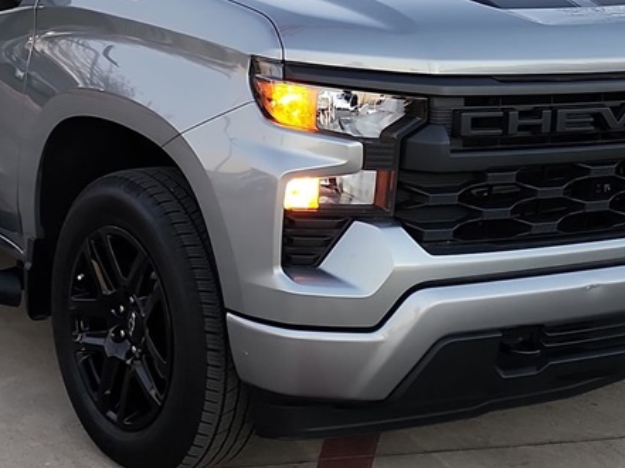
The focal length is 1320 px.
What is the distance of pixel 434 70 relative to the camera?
10.2ft

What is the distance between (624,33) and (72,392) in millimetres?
1857

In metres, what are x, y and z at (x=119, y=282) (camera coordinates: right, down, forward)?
(-0.53, 0.13, 3.63)

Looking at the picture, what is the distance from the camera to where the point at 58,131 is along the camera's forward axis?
3.80 meters

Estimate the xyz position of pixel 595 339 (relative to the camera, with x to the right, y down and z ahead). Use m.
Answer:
(0.71, 0.26, 3.41)

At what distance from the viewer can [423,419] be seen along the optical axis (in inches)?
132

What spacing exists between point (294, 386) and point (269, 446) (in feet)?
3.06

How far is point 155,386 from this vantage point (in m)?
3.58

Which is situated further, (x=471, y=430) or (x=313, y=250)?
(x=471, y=430)

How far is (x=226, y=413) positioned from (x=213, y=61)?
90 cm

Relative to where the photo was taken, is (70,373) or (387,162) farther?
(70,373)

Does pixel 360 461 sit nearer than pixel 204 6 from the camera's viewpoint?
No

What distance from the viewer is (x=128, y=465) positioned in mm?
3714

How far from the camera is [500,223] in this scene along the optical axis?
128 inches

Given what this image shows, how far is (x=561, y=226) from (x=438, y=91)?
1.69 feet

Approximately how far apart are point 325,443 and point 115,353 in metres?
0.77

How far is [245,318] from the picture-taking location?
3.19 m

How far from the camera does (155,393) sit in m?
3.57

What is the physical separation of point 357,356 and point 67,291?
108cm

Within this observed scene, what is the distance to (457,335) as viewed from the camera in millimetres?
3127

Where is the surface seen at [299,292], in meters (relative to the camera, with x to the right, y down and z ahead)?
(-0.03, 0.14, 3.09)
